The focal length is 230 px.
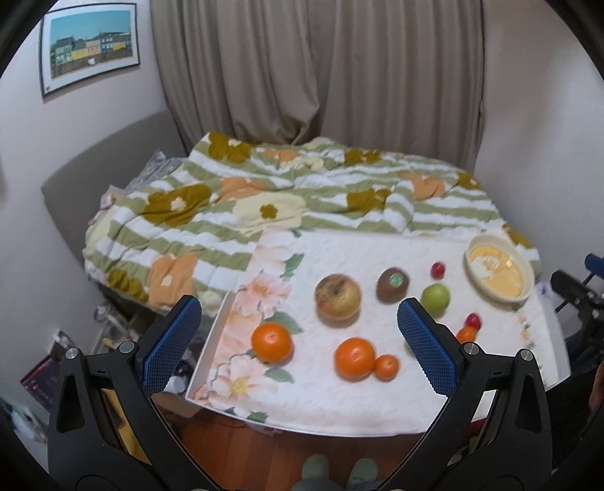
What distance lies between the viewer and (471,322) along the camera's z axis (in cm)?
28.8

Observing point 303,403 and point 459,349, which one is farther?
point 303,403

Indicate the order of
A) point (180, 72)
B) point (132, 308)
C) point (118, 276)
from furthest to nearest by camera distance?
point (180, 72) > point (132, 308) > point (118, 276)

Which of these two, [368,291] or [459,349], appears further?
[368,291]

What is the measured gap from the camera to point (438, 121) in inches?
48.70

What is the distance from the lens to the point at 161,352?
0.220 ft

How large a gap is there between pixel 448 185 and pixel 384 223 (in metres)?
0.579

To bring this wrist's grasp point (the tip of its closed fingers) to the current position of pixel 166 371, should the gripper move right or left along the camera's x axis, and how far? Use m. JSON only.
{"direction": "left", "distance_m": 0.053}

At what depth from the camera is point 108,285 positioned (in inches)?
27.54

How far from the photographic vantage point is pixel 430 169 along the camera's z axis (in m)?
1.140

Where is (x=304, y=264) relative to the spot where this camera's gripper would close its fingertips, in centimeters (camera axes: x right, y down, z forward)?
(0.7, 3.1, 31.6)

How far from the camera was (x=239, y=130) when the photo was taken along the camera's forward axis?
139.6cm

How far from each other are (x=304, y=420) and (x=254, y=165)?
1037 millimetres

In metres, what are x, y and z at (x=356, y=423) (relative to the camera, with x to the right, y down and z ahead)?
(0.073, 0.251, 0.217)

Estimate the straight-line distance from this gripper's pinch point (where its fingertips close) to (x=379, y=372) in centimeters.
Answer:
22.7

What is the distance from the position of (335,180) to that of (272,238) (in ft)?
2.059

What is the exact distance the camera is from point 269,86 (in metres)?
1.219

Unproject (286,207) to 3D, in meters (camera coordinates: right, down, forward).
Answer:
(-0.055, -0.089, 0.878)

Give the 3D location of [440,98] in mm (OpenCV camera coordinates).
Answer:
(906, -856, 1128)

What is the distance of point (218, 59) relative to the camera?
1127mm

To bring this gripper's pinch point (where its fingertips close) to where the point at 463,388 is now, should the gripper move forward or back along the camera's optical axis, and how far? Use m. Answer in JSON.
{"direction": "back", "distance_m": 0.086}

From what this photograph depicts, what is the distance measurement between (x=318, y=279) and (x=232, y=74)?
1.355 metres

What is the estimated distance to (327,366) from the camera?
29.0 cm

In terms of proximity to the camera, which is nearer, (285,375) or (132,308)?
(285,375)

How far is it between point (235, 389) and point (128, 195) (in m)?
0.959

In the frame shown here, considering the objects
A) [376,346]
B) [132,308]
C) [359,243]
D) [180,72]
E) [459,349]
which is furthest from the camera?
[180,72]

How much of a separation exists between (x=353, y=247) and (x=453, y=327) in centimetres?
26.1
